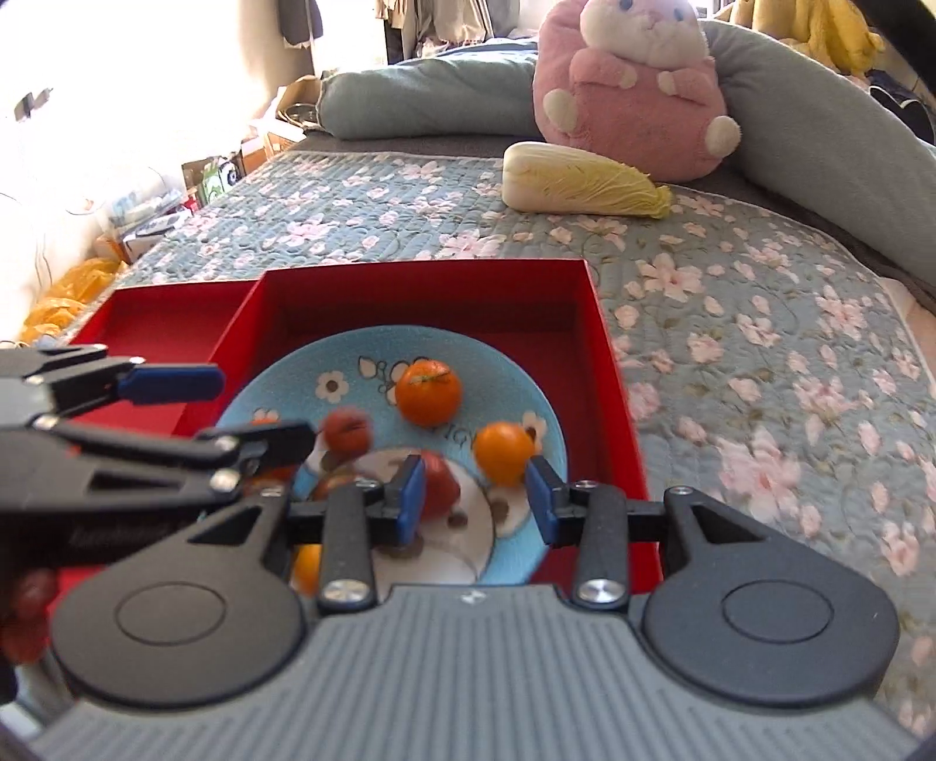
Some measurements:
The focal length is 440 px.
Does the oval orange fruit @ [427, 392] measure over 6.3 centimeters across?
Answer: No
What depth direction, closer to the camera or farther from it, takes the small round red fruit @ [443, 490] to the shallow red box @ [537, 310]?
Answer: Farther
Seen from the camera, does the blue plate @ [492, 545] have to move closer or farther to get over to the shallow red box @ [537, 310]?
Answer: Farther
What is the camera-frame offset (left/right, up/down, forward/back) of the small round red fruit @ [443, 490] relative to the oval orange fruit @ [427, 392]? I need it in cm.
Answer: Right by 1.1 centimeters; down by 4.6 centimeters; back by 3.6 centimeters
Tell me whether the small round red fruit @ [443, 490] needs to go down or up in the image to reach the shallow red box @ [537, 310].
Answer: Up
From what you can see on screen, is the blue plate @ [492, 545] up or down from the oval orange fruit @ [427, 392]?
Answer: Down
